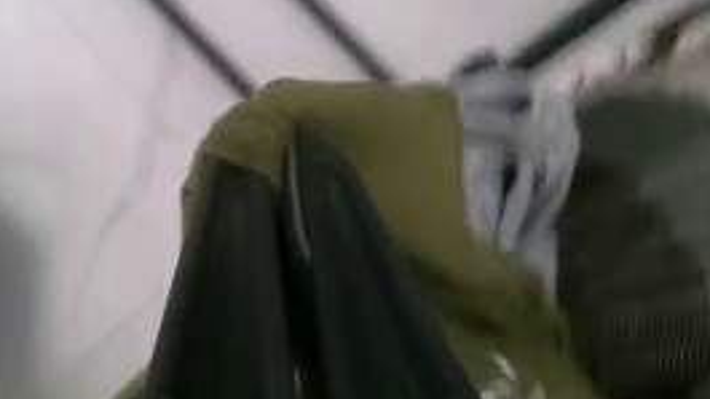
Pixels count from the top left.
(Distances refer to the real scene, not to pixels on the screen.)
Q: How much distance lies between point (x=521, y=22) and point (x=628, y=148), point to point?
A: Straight line: 32.5 centimetres.
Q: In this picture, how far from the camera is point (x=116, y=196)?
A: Looks like 90.2 centimetres.
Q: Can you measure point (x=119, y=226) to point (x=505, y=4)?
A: roughly 58.4 centimetres
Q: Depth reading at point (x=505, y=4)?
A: I'd estimate 116.0 centimetres.
